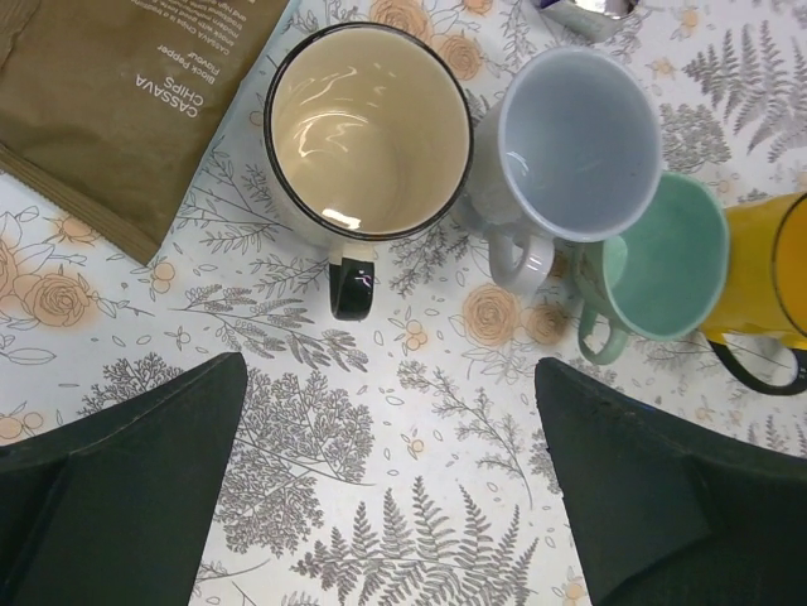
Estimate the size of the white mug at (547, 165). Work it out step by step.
Actual size ≈ 11.8 cm
Endpoints: (463, 224), (646, 98)
Size in pixels = √((646 - 463)² + (224 - 98)²) = 222 px
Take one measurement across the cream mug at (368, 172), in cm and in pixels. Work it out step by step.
Actual size ≈ 8.3 cm
Endpoints: (267, 93), (433, 222)
Size in pixels = √((433 - 267)² + (222 - 93)²) = 210 px
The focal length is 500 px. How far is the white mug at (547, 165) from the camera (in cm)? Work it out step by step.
Distance = focal length × actual size / size in pixels = 500 × 11.8 / 222 = 26.6 cm
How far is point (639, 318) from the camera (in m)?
0.296
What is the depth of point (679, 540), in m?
0.075
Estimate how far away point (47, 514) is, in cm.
6.6
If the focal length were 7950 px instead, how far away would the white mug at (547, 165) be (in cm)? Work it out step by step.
Distance = focal length × actual size / size in pixels = 7950 × 11.8 / 222 = 422.6 cm
